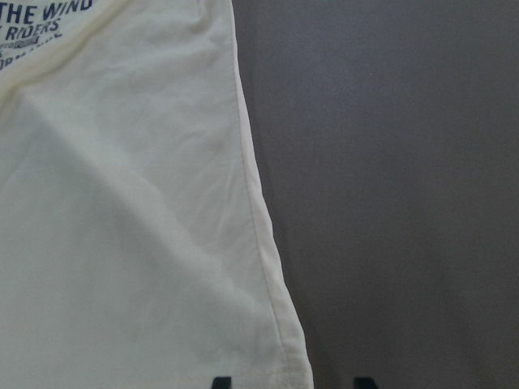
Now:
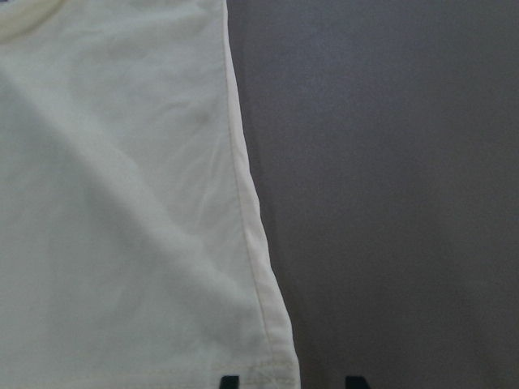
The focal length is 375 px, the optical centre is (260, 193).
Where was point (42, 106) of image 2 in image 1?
[73, 140]
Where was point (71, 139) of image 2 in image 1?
[100, 170]
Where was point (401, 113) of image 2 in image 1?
[401, 135]
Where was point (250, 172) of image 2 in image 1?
[262, 194]
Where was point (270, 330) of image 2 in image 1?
[285, 340]
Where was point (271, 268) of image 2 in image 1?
[284, 284]
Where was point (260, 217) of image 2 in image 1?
[273, 237]
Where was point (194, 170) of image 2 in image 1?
[211, 195]
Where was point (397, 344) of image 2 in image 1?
[402, 350]
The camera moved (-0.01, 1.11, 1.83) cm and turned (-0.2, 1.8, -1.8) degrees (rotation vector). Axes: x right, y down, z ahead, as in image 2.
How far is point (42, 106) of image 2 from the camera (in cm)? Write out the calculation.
Match in image 1: (73, 140)
Lens distortion: small
Without the rotation = (73, 140) rotated by (0.2, -1.8, 1.8) degrees = (60, 132)
Disparity in y = 132 - 106 = 26 px
Pixels from centre = 132 - 193 = -61 px
Depth = (focal length * move down - pixels from centre * move ahead) / disparity = (375 * 1.11 - (-61) * 1.83) / 26 = (416.25 - (-111.63)) / 26 = 527.88 / 26 = 20.3 cm
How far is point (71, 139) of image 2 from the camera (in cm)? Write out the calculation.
Match in image 1: (100, 170)
Lens distortion: small
Without the rotation = (100, 170) rotated by (0.2, -1.8, 1.8) degrees = (87, 163)
Disparity in y = 163 - 139 = 24 px
Pixels from centre = 163 - 193 = -30 px
Depth = (focal length * move down - pixels from centre * move ahead) / disparity = (375 * 1.11 - (-30) * 1.83) / 24 = (416.25 - (-54.9)) / 24 = 471.15 / 24 = 19.6 cm
